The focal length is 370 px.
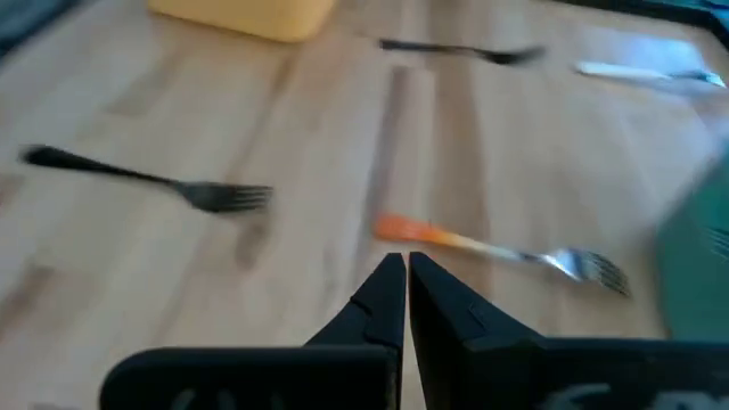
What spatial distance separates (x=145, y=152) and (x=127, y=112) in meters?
0.050

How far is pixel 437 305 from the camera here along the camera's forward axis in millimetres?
72

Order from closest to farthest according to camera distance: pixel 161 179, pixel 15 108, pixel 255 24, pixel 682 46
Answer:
pixel 161 179 < pixel 15 108 < pixel 255 24 < pixel 682 46

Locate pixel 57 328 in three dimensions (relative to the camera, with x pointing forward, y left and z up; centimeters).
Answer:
(19.0, 16.3, -6.4)

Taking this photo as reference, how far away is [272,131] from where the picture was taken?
292 millimetres

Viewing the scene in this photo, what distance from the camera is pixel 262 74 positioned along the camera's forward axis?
0.335 metres

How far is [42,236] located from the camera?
21.9 centimetres

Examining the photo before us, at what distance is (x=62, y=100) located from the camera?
28.7 cm

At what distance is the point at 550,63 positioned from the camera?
15.72 inches

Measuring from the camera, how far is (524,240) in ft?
0.836

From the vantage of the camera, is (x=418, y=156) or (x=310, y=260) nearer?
(x=310, y=260)

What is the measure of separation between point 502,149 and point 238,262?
0.732 ft

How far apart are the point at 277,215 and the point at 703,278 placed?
0.845ft

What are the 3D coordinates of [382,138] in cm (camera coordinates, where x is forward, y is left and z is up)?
(30.1, -0.9, 5.5)

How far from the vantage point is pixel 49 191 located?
238mm

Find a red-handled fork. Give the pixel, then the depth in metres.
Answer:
(490, 251), 0.246 metres

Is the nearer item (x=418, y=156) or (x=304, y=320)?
(x=304, y=320)

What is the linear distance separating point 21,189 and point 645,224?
434mm
